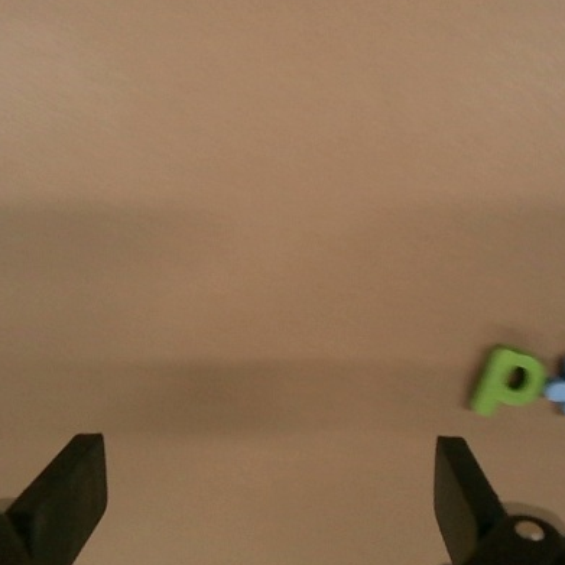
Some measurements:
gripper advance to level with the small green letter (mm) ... 81
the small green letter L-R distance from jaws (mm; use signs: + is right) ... +94
